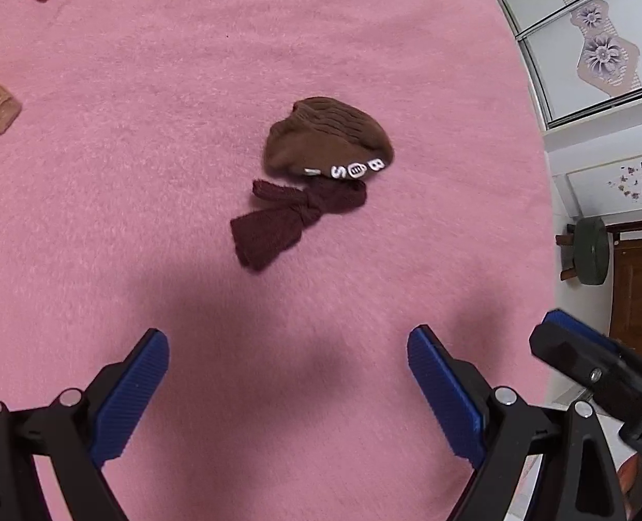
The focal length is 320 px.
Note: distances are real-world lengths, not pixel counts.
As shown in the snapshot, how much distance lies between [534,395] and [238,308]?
1.325 ft

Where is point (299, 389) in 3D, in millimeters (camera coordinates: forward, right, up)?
(206, -13, -89)

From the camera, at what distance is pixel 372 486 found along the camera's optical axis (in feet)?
0.744

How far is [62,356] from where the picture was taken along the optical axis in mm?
145

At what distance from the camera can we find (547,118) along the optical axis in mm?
1088

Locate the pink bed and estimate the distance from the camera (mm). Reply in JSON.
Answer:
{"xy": [184, 54], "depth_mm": 180}

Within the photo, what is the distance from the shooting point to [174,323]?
0.177 meters

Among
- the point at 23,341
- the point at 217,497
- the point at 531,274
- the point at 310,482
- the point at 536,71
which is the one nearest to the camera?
the point at 23,341

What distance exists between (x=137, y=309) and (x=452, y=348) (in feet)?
0.822

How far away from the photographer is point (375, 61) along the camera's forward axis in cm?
24.0

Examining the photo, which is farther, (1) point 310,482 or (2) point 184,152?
(1) point 310,482

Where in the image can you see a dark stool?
(591,250)

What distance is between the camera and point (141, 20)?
0.164m

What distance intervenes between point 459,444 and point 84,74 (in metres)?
0.288

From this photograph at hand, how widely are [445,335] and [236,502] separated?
0.216 metres

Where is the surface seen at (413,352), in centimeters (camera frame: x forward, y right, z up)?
(11.4, 3.5, -3.5)

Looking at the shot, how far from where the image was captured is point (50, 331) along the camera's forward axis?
0.143 m

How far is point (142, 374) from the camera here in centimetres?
8.5

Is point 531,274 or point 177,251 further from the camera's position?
point 531,274
